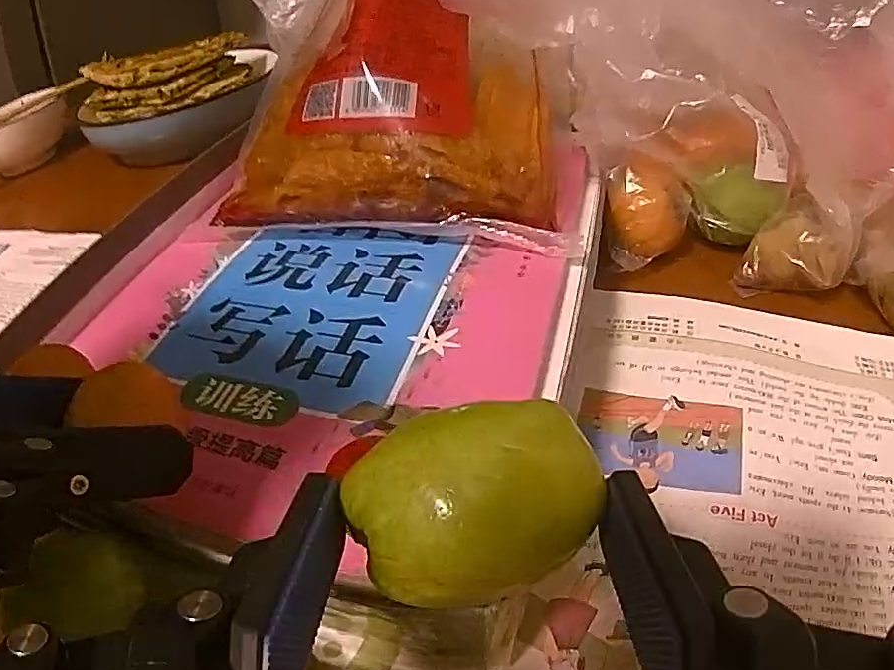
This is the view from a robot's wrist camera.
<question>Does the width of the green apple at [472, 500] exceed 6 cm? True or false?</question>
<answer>false</answer>
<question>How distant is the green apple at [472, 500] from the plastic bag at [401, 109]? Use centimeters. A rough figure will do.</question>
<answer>about 22 cm</answer>
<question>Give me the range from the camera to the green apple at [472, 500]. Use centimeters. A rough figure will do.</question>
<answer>about 10 cm</answer>
